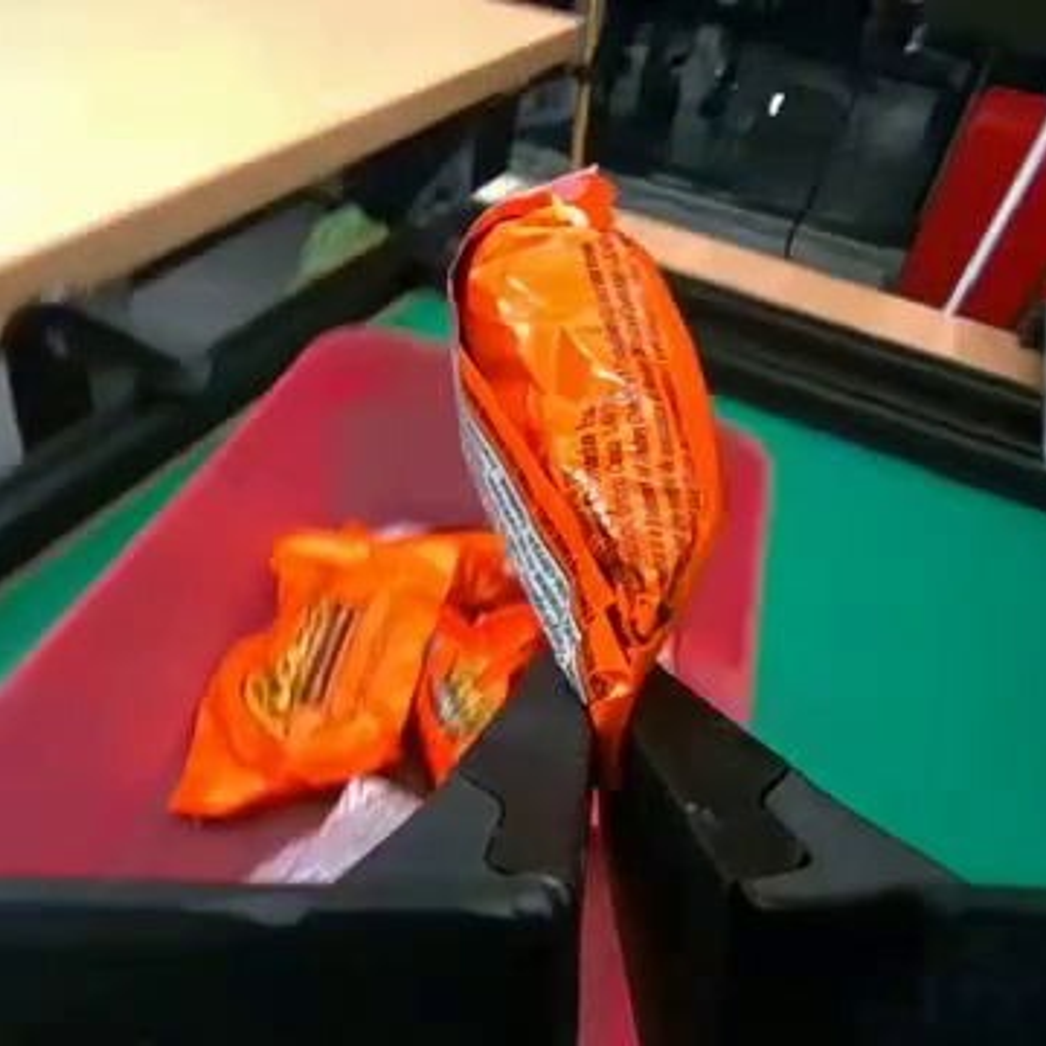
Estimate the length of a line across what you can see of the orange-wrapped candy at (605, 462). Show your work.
True size ≈ 4.7 cm
Opposite edges: (495, 205), (674, 622)
Size in pixels = √((674 - 495)² + (622 - 205)²) = 454 px
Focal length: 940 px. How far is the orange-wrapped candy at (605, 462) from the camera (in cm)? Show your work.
Distance = focal length · true size / size in pixels = 940 · 4.7 / 454 = 9.7 cm
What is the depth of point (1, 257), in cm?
35.8
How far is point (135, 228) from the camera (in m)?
0.410
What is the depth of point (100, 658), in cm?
17.9
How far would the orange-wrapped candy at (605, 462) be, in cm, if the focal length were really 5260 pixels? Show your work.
Distance = focal length · true size / size in pixels = 5260 · 4.7 / 454 = 54.5 cm
